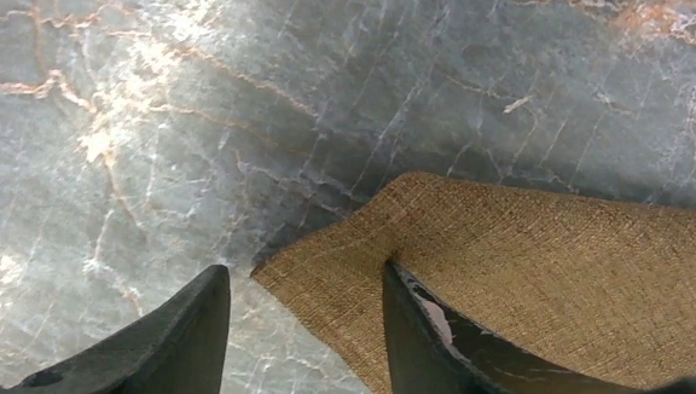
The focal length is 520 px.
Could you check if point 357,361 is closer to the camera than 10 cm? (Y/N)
N
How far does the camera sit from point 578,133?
14.6 cm
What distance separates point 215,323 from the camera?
12.0 cm
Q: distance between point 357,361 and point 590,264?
7.6 cm
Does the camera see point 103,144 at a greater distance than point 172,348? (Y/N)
Y
